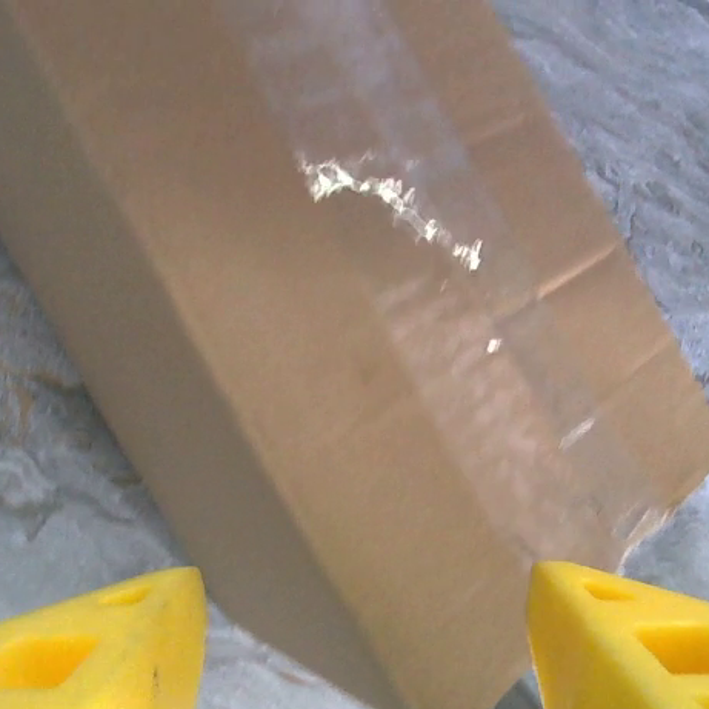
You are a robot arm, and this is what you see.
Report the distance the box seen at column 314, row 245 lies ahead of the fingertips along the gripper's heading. 0.064 m ahead.
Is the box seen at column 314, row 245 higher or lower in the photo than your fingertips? The box seen at column 314, row 245 is higher in the photo.
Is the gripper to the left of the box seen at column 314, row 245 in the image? No.
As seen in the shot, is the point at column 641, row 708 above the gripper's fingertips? No.
